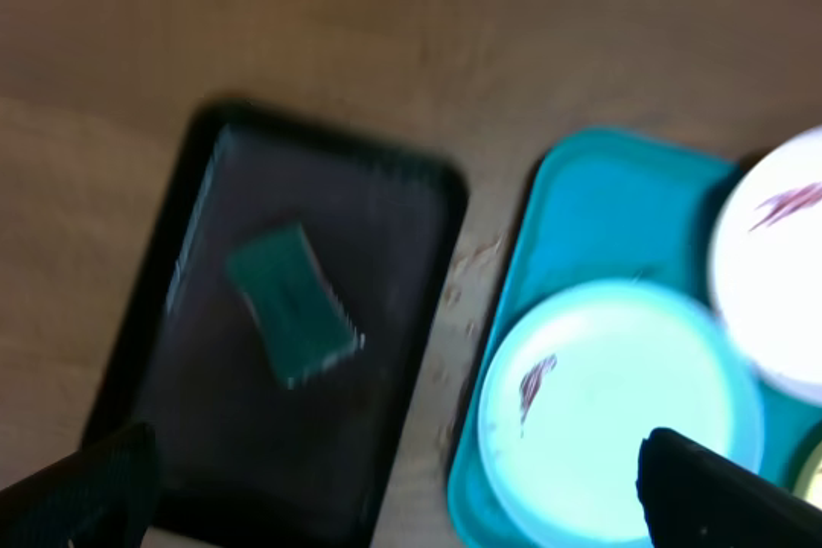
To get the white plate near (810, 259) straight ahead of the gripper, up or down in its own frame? down
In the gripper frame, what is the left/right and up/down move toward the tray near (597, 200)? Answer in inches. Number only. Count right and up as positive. (5.5, -1.3)
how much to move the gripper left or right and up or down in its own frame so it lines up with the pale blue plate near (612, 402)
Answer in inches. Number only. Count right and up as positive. (5.7, -6.1)
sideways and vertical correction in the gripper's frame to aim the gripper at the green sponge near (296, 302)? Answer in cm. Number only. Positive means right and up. (-7.1, -9.4)
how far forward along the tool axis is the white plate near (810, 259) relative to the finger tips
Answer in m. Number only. 0.241
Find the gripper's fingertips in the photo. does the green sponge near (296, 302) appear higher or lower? Higher.
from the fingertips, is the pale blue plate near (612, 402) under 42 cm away Yes.
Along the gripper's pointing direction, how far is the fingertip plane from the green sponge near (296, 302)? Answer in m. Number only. 0.227
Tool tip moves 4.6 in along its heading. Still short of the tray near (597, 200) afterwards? Yes.
